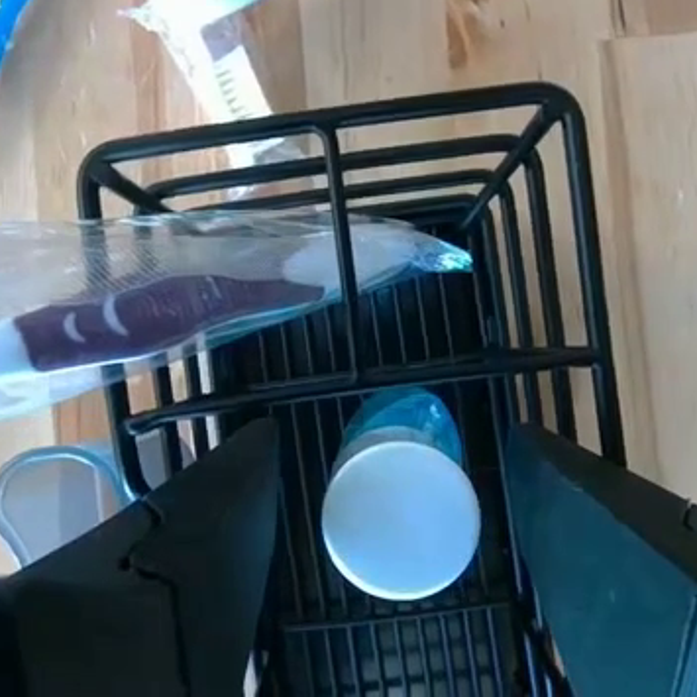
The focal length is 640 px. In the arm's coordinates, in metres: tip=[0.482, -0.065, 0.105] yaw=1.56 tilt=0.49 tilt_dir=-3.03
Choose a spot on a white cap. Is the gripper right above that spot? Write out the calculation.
White cap: pixel (403, 519)
Going straight down, the gripper lands at: (394, 459)
Offset right in the picture ~ 0.000 m
Offset up in the picture ~ -0.006 m
Picture right, in the arm's axes = (cos(yaw), sin(yaw)) = (cos(1.56), sin(1.56)) = (0.011, 1.000)
Picture up, in the arm's axes = (-sin(yaw), cos(yaw)) = (-1.000, 0.011)
Move = offset right * picture right + offset up * picture up = 0.000 * (0.011, 1.000) + (-0.006) * (-1.000, 0.011) = (0.006, 0.000) m
Target = tip + move = (0.482, -0.065) + (0.006, 0.000) = (0.488, -0.065) m
Distance to move = sqrt(0.006**2 + 0.000**2) = 0.006 m
Lined up (within 0.02 m)? 0.006 < 0.02, so yes
